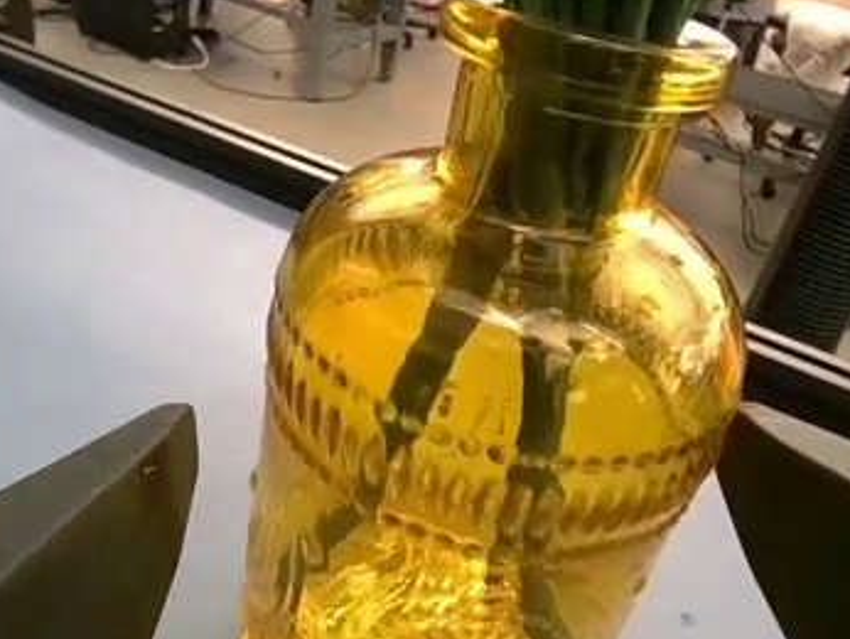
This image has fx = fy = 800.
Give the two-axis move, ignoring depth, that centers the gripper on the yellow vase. 0.1 cm right, 2.3 cm up
